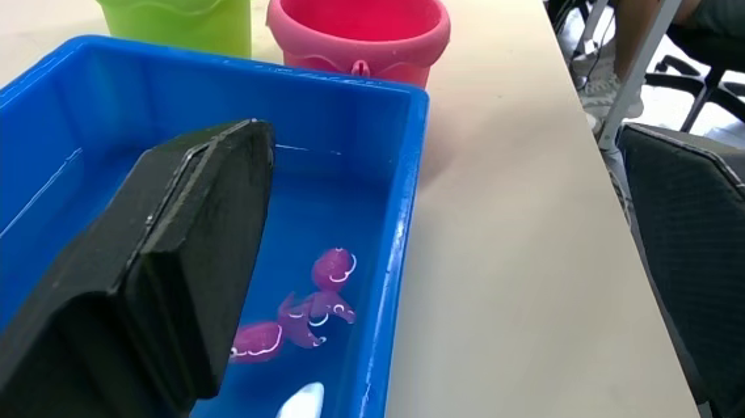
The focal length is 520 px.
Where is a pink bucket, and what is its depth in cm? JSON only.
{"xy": [386, 30], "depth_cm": 35.9}
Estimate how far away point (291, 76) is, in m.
0.27
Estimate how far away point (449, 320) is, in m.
0.24
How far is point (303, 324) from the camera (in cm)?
21.1
